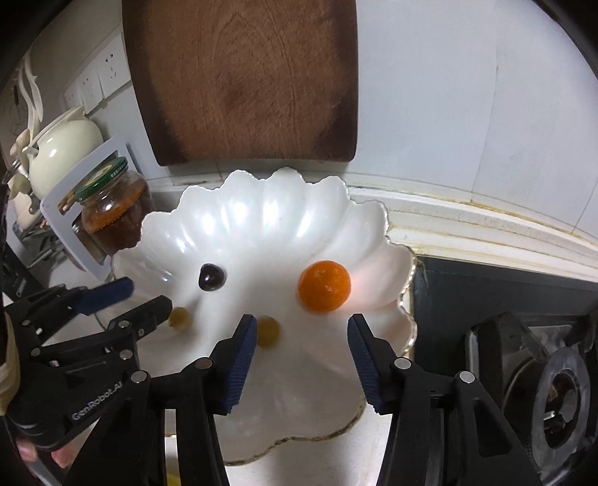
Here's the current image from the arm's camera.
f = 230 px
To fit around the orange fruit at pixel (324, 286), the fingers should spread 0.045 m.
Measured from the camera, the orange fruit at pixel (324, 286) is 0.184 m away.
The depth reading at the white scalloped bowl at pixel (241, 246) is 0.265 m.
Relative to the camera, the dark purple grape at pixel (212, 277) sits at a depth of 0.216 m.
